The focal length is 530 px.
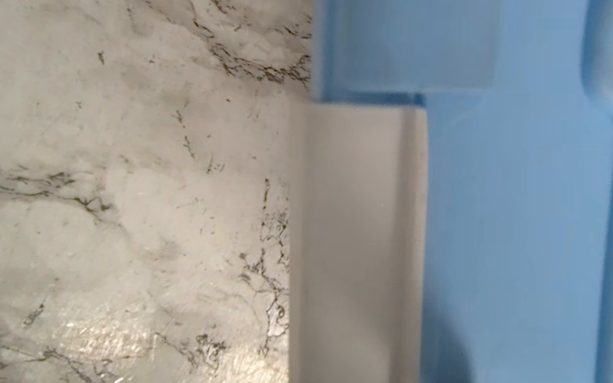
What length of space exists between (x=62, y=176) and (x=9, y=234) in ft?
0.105

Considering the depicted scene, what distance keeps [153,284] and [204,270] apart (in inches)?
0.92

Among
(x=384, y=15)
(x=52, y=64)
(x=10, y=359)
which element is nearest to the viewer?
(x=384, y=15)

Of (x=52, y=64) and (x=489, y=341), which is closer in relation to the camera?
(x=489, y=341)

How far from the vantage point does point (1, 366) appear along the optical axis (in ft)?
0.863

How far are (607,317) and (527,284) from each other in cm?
2.0

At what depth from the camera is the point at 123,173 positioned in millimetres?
252

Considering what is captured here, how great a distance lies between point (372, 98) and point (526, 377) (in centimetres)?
5.7

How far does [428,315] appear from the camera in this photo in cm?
9.0

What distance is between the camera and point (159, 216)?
25.8 cm

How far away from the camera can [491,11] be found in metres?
0.077

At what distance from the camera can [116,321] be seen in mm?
266

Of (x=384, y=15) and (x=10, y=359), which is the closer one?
(x=384, y=15)

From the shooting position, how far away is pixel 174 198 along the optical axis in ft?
0.844

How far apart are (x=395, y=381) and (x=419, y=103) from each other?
0.133ft

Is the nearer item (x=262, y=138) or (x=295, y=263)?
(x=295, y=263)

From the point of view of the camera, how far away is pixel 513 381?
0.096 m

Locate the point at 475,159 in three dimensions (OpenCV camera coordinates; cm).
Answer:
(2.9, -0.5, 8.6)

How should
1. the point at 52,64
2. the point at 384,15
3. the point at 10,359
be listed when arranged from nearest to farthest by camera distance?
the point at 384,15 < the point at 52,64 < the point at 10,359

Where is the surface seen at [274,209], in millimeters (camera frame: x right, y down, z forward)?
(-13, 7, 265)

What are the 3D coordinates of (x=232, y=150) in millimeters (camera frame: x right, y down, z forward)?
(-33, -19, 256)

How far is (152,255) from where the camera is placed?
0.859 feet

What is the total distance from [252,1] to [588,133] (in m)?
0.185
